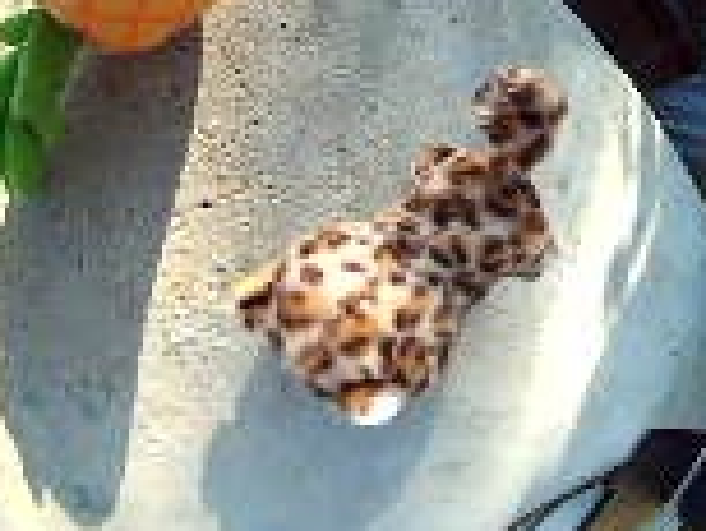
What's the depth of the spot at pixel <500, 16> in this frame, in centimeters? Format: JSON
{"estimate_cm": 18}

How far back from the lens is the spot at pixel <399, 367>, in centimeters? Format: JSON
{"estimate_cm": 12}

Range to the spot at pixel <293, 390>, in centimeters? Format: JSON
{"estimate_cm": 19}

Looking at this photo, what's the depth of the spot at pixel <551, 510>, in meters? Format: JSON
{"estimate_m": 0.28}

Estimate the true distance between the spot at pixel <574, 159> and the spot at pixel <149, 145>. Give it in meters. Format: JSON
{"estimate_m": 0.26}

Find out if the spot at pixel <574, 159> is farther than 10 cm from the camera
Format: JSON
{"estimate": true}

